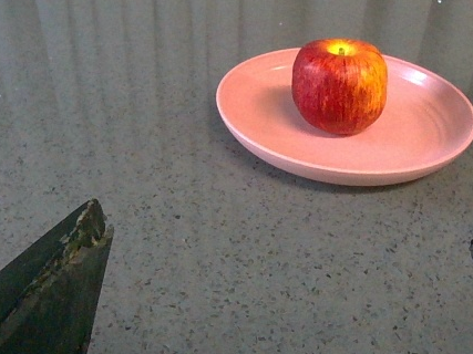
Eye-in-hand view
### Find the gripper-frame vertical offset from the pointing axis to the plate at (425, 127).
10.9 centimeters down

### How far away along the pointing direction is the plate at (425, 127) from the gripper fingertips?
20.8 centimeters

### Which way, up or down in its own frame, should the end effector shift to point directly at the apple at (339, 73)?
Down

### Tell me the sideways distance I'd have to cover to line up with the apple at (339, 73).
5.6 centimeters to the right

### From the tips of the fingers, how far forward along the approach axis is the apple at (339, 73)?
19.1 centimeters

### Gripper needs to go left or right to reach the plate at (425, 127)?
Right

